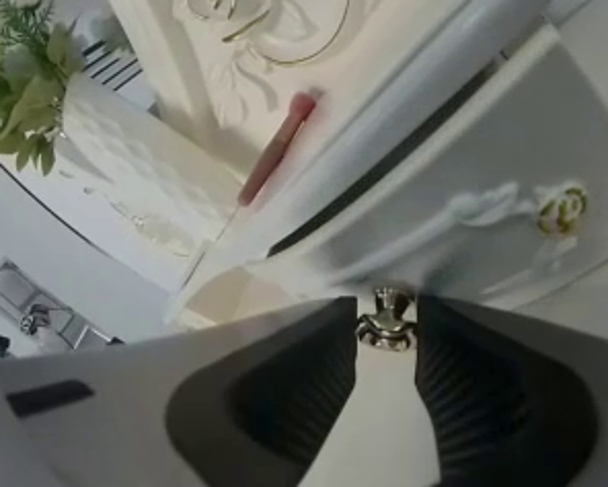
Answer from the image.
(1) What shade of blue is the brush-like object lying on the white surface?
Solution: It's pink, not blue
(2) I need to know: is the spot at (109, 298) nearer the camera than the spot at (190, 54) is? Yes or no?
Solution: No.
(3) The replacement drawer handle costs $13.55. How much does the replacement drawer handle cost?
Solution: $13.55
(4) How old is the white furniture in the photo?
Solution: Can't tell from the photo
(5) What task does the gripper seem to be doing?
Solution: Opening or closing a drawer
